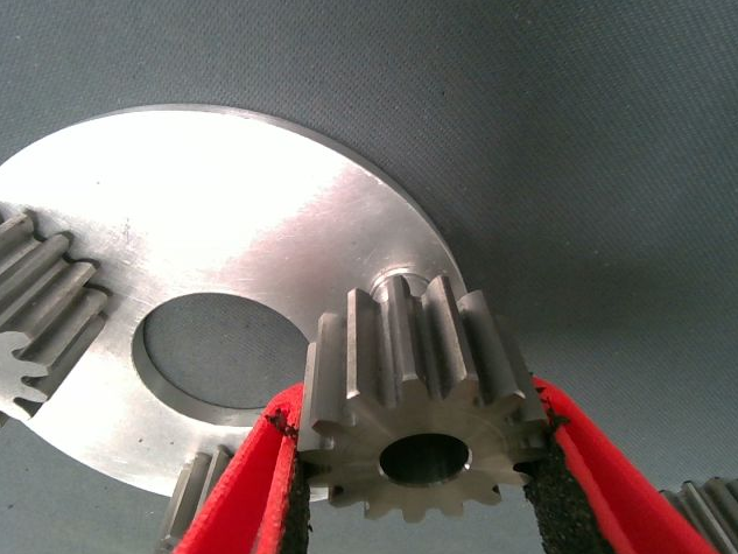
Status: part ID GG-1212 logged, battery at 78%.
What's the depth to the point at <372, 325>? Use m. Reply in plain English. Its depth is about 0.082 metres.
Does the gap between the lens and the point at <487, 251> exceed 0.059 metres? yes
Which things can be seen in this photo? Metal gears, a round metal plate, red gripper fingers, a grey surface
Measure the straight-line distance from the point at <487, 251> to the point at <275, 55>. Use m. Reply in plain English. They're about 0.063 metres apart.
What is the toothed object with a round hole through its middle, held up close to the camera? A metal gear
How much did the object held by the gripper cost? Can't tell from the photo
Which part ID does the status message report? The status message reports part ID GG-1212.
